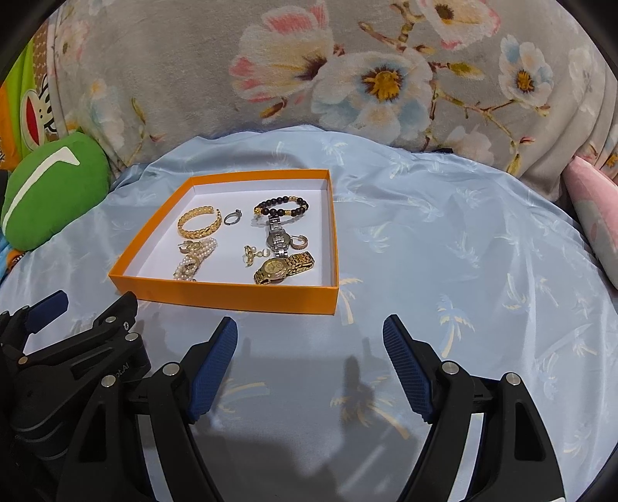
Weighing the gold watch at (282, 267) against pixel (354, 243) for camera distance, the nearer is the gold watch at (282, 267).
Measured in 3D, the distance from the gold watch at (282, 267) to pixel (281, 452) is 14.1 cm.
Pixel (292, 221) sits 26.8 cm from the camera.
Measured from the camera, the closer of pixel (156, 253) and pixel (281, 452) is pixel (281, 452).
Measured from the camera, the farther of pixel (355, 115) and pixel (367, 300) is pixel (355, 115).
